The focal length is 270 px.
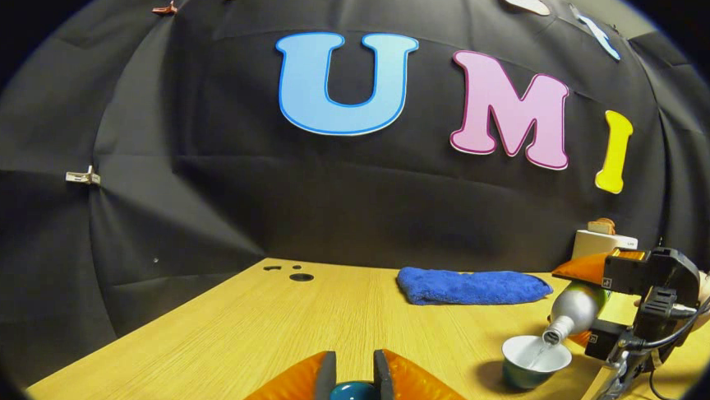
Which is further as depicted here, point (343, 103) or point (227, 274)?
point (227, 274)

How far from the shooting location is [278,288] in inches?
18.25

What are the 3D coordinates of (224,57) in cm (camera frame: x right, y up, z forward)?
(-35.1, 46.0, 55.2)

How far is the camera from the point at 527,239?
24.25 inches

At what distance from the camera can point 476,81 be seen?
0.552 meters

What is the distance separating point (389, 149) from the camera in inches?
23.54

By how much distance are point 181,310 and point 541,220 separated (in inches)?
33.91

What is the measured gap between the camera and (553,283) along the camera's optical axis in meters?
0.542

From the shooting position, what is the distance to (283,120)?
0.585 metres

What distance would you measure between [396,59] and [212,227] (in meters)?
0.684

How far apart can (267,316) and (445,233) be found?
0.480 meters

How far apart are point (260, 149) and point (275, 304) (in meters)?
0.412

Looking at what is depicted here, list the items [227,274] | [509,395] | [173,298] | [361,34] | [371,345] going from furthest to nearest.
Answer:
[227,274], [361,34], [173,298], [371,345], [509,395]

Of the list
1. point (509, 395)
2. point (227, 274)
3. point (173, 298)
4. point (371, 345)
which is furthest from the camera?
point (227, 274)

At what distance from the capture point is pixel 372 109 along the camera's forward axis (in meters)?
0.573

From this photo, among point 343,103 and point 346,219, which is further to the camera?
point 346,219

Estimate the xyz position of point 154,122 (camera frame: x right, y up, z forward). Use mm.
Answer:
(-540, 264, 530)

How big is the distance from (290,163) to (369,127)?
0.209 m

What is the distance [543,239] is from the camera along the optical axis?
61.3 centimetres

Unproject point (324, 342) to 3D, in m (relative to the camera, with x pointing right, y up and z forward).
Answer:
(-0.039, -0.198, 0.275)

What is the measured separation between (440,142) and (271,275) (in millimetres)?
525

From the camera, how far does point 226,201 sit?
62.9 centimetres

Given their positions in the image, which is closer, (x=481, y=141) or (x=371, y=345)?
(x=371, y=345)
